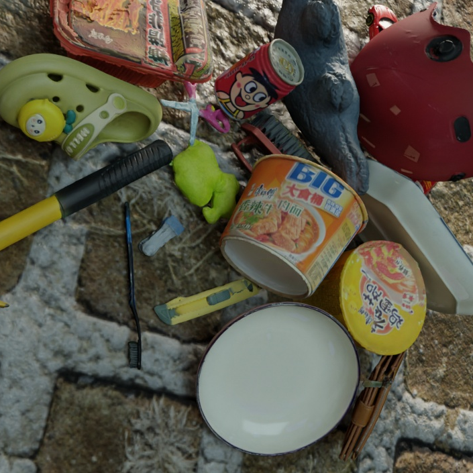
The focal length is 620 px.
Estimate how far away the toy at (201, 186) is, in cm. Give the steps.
Edge pixels: (178, 153), (230, 215)
Actual size ≈ 9.7 cm
Apparent size = √((230 − 178)² + (215 − 153)²) = 81 px
Depth = focal length × actual size ÷ apparent size = 620 × 9.7 ÷ 81 = 74.2 cm
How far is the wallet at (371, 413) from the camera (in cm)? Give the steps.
Edge pixels: (390, 355), (345, 460)
Actual size ≈ 13.9 cm
Apparent size = √((390 − 345)² + (460 − 355)²) = 114 px
Depth = focal length × actual size ÷ apparent size = 620 × 13.9 ÷ 114 = 75.6 cm
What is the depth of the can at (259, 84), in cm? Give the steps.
Edge pixels: (220, 104), (298, 54)
Actual size ≈ 11.3 cm
Apparent size = √((298 − 220)² + (104 − 54)²) = 93 px
Depth = focal length × actual size ÷ apparent size = 620 × 11.3 ÷ 93 = 75.3 cm
